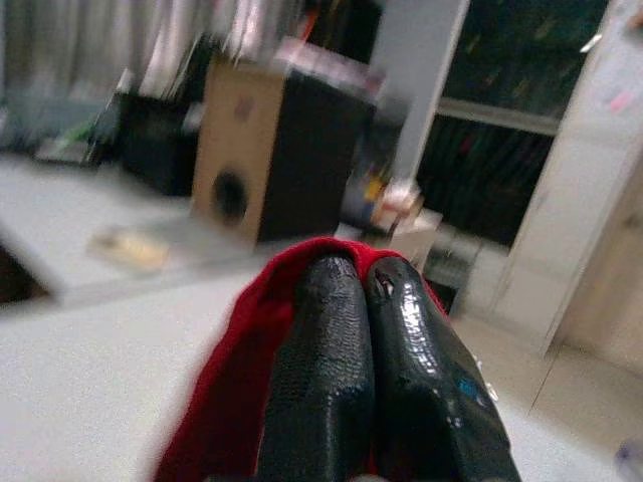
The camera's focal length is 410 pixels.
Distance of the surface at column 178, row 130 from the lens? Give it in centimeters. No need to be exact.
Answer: The surface at column 178, row 130 sits about 93 cm away.
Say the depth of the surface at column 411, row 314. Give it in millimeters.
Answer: 67 mm, roughly.
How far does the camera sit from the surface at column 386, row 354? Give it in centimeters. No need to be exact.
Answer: It's roughly 6 cm from the lens.
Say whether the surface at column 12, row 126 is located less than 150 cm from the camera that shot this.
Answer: yes
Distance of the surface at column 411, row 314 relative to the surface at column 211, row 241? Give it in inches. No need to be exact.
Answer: Somewhere around 33 in.
